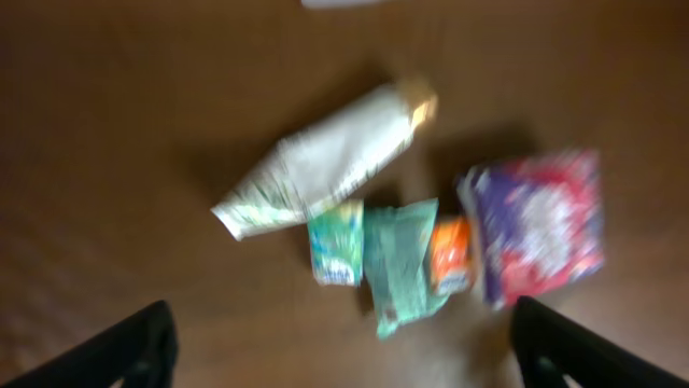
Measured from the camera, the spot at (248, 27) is 307 mm away.
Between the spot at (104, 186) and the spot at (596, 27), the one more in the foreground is the spot at (104, 186).
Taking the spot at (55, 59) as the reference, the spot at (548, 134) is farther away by 104 mm.
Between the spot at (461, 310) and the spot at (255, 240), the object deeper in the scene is the spot at (461, 310).
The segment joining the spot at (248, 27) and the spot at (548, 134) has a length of 330 mm.
